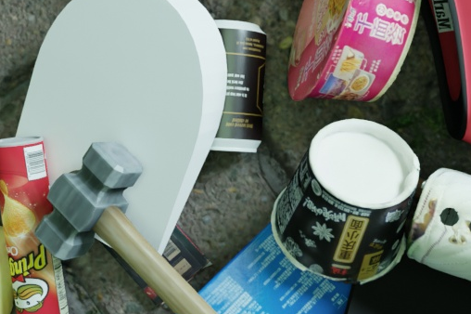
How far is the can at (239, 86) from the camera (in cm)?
86.9
